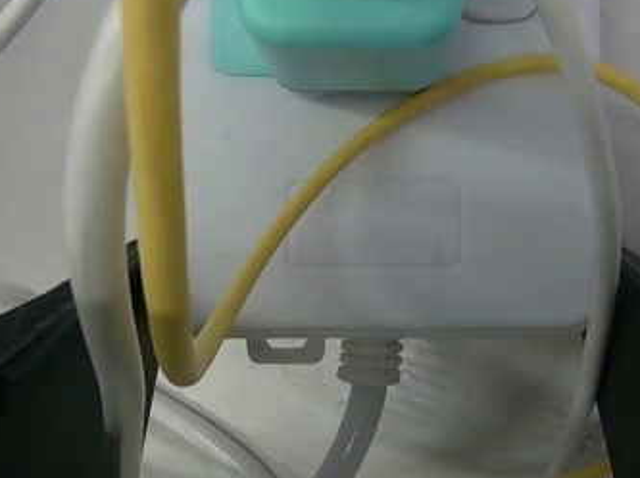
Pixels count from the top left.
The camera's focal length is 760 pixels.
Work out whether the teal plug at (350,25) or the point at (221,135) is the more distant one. The point at (221,135).
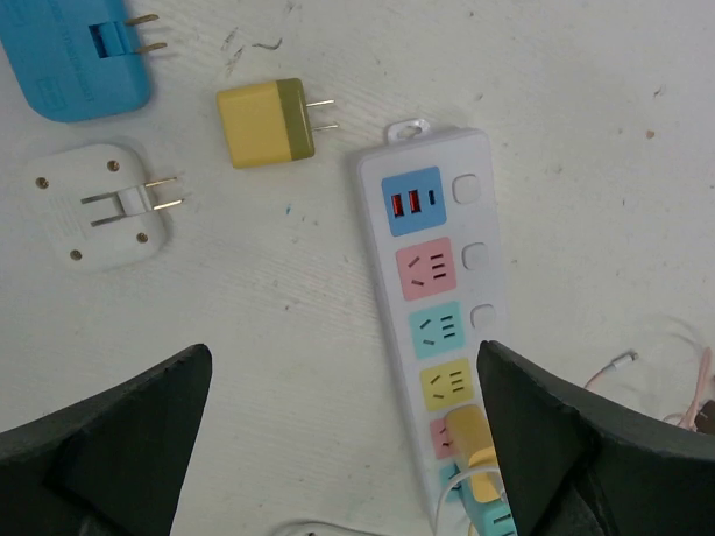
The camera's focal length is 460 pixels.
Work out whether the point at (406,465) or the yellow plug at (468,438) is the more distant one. The point at (406,465).
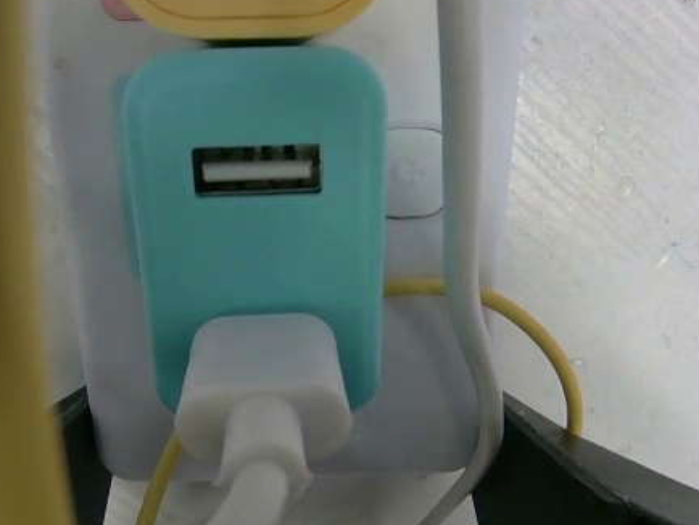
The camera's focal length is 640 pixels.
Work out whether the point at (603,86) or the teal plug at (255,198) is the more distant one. The point at (603,86).
